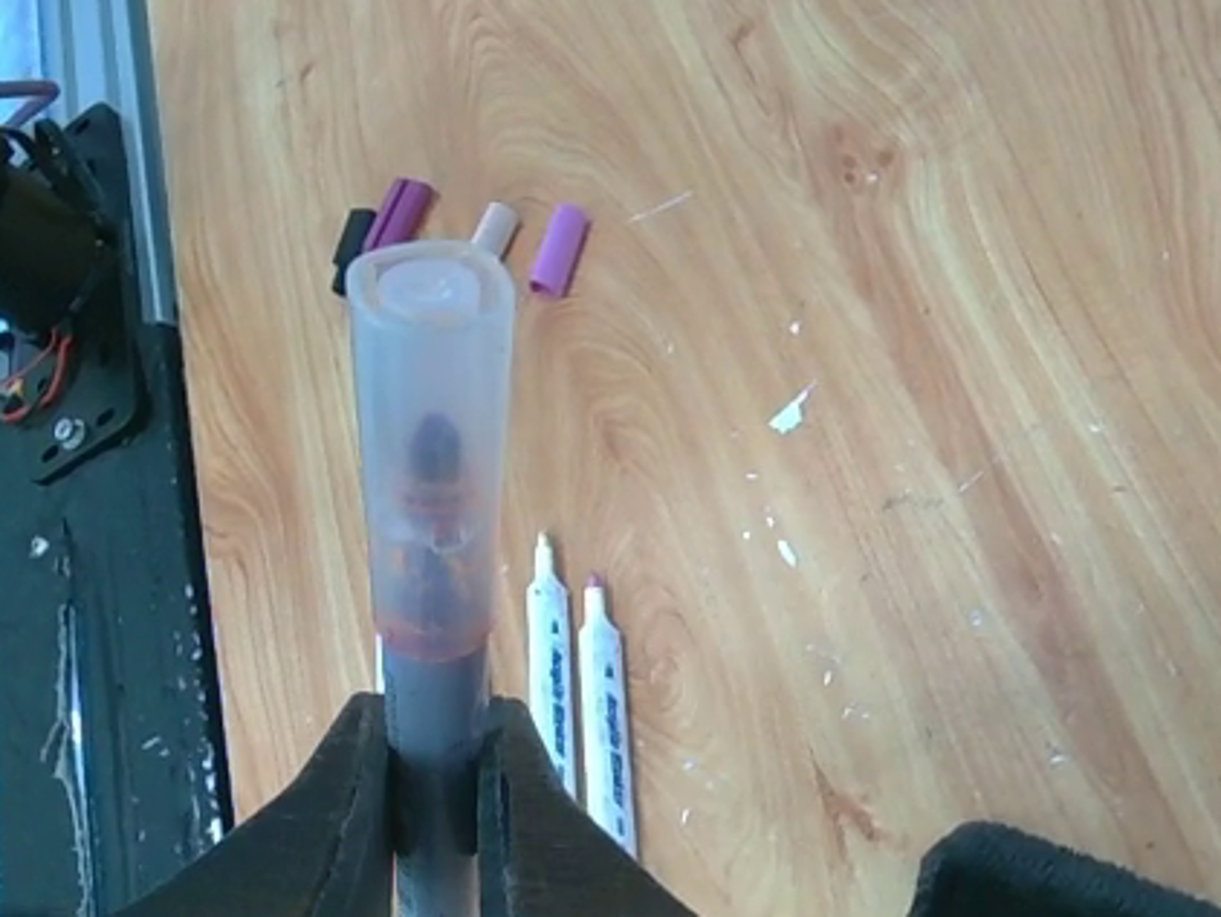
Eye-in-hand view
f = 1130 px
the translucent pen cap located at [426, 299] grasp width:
11 mm
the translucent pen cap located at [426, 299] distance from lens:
84 mm
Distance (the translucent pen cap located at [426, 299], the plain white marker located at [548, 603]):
264 mm
